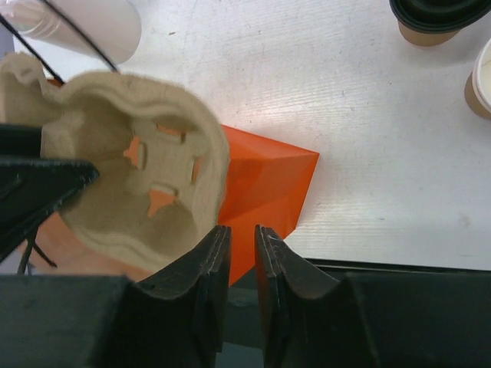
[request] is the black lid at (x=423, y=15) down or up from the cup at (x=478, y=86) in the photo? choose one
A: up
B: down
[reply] A: up
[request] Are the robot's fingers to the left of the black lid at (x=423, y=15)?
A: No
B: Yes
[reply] B: Yes
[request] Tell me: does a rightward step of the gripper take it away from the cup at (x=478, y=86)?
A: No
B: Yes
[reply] A: No
